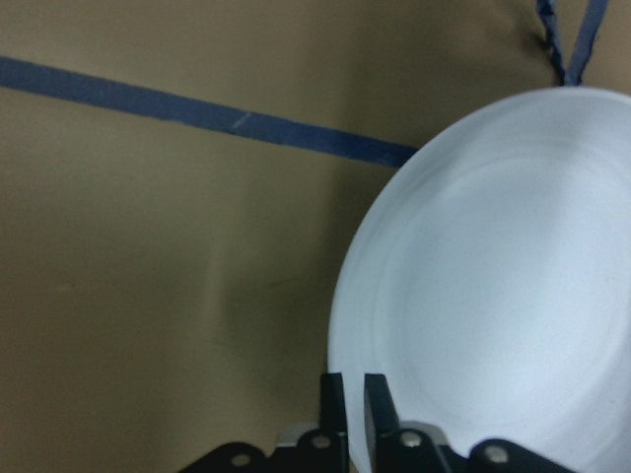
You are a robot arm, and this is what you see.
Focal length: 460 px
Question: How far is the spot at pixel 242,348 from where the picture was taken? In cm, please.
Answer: 19.5cm

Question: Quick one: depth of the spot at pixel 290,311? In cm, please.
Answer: 19.6cm

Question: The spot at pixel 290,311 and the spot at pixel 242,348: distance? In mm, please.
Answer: 26mm

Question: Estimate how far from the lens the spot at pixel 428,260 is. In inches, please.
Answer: 7.7in

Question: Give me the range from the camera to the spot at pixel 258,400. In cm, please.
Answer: 20.3cm

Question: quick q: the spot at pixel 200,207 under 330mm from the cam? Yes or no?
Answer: Yes

